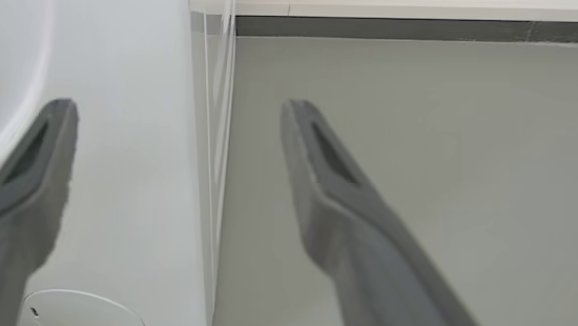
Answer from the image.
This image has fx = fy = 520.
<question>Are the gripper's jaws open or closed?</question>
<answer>They are open.</answer>
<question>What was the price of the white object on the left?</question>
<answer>The photo cannot show this.</answer>
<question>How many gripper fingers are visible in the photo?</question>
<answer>Two gripper fingers are visible.</answer>
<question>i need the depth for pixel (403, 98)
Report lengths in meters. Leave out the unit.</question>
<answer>0.860</answer>
